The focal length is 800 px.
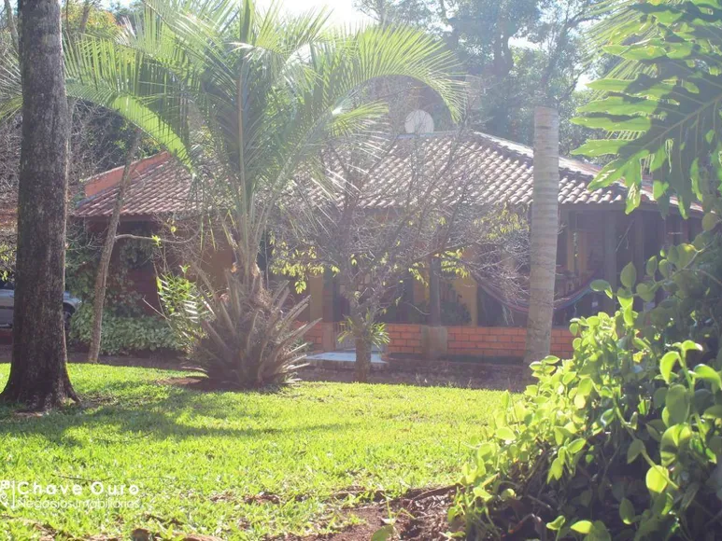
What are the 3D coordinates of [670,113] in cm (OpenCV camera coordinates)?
(84, -43, 218)

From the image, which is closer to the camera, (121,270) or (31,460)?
(31,460)

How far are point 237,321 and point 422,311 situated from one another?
839cm

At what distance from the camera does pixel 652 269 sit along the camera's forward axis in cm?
212

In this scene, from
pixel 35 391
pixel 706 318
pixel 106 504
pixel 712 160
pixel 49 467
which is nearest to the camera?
pixel 706 318

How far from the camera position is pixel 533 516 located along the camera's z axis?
6.66ft

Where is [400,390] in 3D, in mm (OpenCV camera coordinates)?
(446, 1363, 9101)

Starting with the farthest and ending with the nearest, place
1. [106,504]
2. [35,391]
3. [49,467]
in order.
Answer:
[35,391] > [49,467] > [106,504]

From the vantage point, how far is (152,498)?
369cm

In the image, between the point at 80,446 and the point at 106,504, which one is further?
the point at 80,446

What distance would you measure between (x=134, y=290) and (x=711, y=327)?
17627 mm

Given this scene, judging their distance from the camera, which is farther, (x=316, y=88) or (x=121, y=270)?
(x=121, y=270)

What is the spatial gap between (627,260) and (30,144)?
1353 cm

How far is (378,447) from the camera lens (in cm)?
497

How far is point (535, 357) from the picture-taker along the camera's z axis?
26.2 ft

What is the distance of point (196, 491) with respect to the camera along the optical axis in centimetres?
386

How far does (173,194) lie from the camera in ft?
58.9

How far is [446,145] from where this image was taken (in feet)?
48.2

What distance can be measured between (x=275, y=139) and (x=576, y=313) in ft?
31.7

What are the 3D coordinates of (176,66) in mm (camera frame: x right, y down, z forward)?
(-1854, -2046, 8032)

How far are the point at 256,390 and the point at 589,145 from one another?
22.0 feet

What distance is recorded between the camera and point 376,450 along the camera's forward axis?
4.86 m

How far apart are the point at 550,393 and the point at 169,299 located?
9.61 metres
